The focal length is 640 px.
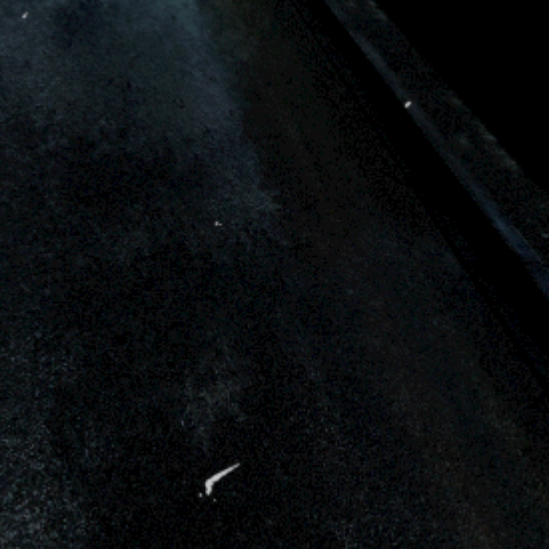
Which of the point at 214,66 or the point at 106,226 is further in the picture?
the point at 214,66

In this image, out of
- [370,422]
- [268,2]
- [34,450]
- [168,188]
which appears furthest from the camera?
[268,2]

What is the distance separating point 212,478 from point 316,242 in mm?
2800

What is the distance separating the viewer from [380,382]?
4.79 metres

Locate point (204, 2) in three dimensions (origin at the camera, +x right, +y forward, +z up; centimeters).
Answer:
(-99, 868, 383)

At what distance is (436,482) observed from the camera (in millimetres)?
4391

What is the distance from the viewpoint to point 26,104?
501 centimetres

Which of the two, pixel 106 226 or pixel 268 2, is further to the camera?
pixel 268 2

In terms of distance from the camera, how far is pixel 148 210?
4.83 meters

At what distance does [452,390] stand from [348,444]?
1.24 metres

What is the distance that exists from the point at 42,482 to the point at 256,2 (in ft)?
27.9

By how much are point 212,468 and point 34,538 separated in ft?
3.46

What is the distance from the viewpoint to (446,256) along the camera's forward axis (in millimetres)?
6590

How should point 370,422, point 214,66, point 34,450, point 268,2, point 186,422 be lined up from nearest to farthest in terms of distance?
point 34,450 → point 186,422 → point 370,422 → point 214,66 → point 268,2

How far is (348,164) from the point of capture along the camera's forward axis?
7.05 meters

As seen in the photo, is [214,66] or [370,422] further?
[214,66]

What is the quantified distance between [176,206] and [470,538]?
290 cm

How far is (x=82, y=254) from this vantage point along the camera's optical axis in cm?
415

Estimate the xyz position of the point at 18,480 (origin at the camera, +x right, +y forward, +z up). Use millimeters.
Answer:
(-1216, 2940, -973)

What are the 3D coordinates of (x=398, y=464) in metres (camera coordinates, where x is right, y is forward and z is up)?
(0.70, 4.33, -1.14)

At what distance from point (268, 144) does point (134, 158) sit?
174 centimetres

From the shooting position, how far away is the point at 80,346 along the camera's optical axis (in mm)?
3644

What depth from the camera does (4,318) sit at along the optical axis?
3.49 meters
